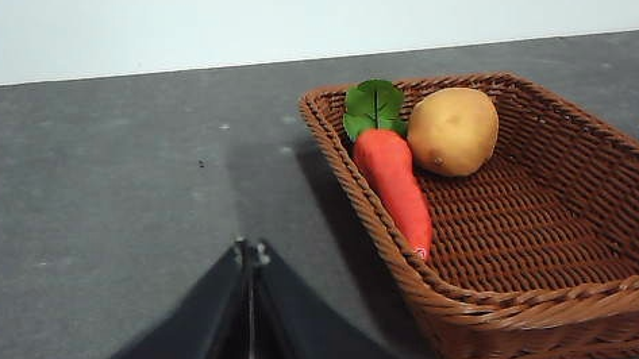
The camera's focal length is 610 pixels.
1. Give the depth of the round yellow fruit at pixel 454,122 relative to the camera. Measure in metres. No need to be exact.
Around 0.44 m
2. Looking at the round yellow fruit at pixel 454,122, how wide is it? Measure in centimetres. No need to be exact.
Around 6 cm
